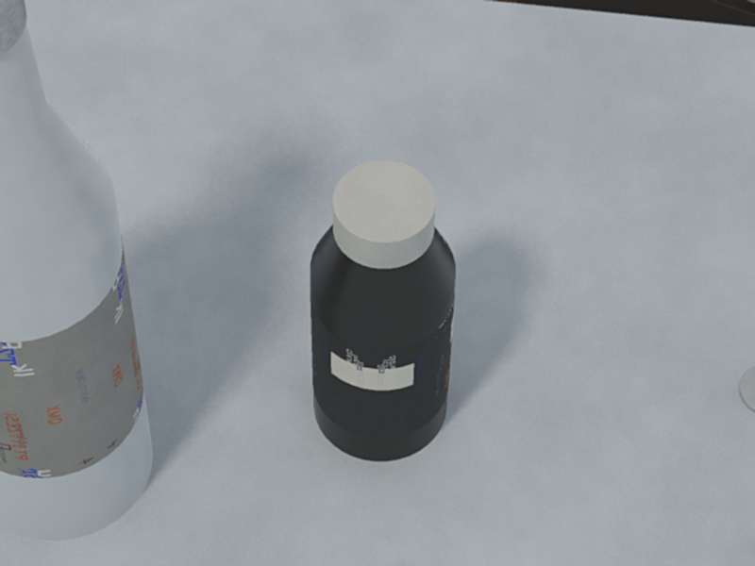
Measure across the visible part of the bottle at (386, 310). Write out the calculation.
Real size ≈ 4.4 cm
Endpoints: (310, 310), (453, 310)
Size in the image = 453 - 310 = 143 px
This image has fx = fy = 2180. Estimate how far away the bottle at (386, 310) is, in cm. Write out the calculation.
Depth = focal length · real size / size in the image = 2180 · 4.4 / 143 = 67.1 cm
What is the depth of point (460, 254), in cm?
76.2
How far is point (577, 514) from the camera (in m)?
0.703
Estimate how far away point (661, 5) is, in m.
1.578
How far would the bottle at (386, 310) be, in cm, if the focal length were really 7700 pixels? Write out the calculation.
Depth = focal length · real size / size in the image = 7700 · 4.4 / 143 = 236.9 cm
